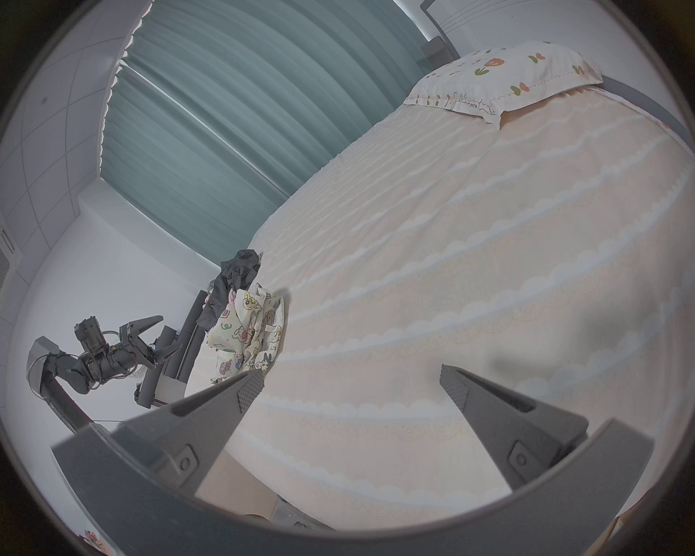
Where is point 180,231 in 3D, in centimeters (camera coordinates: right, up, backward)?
(-216.7, 61.9, -189.2)

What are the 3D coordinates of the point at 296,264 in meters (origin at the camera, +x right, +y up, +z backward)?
(-0.133, 0.039, -0.480)

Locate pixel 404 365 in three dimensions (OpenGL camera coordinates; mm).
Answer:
(55, -83, -168)

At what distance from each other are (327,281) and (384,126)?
2.784 feet

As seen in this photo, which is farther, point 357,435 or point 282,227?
point 282,227

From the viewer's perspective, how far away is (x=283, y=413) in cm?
23.1

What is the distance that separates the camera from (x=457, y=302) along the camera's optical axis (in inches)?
6.44

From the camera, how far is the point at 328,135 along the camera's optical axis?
120.4 centimetres

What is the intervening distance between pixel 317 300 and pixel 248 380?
9.89 inches

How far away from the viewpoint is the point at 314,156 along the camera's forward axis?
1.342m

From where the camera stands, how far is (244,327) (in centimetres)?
36.8

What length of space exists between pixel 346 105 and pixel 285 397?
1.613m

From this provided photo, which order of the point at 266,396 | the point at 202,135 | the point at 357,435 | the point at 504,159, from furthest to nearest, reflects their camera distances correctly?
the point at 202,135 > the point at 266,396 > the point at 504,159 > the point at 357,435

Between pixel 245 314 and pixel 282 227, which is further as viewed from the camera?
pixel 282 227

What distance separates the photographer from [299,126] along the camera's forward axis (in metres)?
1.153

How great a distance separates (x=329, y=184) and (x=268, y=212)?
4.211 feet

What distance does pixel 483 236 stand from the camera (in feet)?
0.568

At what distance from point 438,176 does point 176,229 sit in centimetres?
289.0

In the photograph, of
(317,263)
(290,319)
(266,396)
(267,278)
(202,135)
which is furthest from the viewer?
(202,135)

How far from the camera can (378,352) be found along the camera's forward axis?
19.6 centimetres

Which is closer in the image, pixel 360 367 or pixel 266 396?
pixel 360 367

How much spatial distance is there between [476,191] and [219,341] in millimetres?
525

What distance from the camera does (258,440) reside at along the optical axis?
0.229 meters
